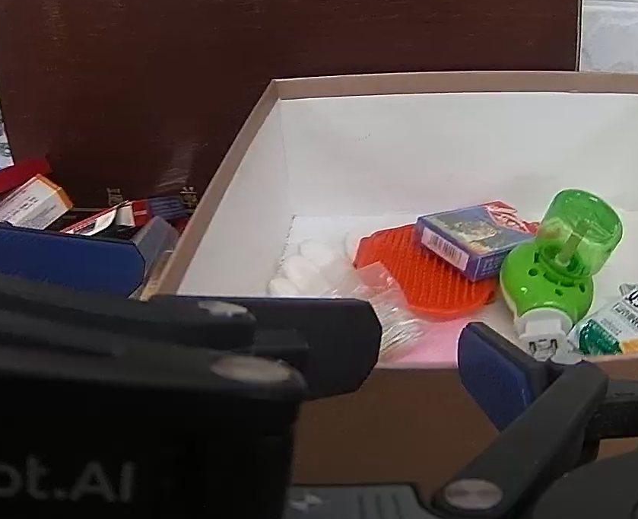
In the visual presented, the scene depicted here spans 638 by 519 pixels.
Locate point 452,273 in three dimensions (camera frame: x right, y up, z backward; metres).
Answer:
(0.085, -0.010, -0.355)

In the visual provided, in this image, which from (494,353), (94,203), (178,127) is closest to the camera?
(494,353)

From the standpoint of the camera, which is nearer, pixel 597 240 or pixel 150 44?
pixel 597 240

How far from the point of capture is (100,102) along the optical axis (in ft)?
1.445

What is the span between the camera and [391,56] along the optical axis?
38.6 cm

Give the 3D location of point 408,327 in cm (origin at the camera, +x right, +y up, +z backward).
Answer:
(4.7, -3.6, -29.7)

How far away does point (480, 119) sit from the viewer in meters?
0.389

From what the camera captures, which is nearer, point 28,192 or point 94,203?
point 28,192

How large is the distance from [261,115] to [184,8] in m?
0.115

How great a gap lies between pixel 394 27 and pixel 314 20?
0.058 m

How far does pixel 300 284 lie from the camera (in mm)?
377

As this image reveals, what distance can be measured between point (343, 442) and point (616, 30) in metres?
0.392

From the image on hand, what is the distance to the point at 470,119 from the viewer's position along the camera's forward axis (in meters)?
0.390

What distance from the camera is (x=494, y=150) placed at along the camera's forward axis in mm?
402

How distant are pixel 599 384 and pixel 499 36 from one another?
1.114 feet

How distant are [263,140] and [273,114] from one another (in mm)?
31

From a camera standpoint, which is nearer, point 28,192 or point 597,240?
point 597,240

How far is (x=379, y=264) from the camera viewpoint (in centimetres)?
33.8

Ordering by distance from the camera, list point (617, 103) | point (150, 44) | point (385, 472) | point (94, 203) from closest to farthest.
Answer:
point (385, 472)
point (617, 103)
point (150, 44)
point (94, 203)

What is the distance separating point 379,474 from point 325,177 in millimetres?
271

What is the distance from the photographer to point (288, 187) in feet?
1.433

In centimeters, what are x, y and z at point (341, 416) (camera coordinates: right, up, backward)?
(0.8, -5.4, -19.0)

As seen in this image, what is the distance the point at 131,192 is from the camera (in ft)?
1.600
